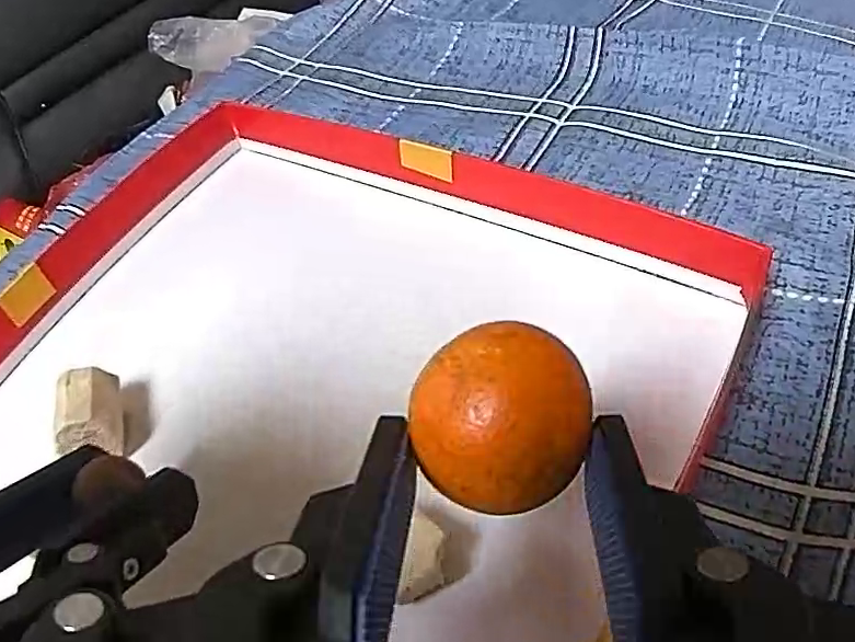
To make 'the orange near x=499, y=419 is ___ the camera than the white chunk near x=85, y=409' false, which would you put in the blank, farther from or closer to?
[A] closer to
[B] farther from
[B]
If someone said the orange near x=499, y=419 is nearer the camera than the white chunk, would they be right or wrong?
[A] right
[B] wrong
[A]
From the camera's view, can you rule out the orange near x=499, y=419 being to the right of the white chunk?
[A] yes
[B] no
[B]
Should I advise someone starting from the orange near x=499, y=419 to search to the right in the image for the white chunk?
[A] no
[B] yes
[A]
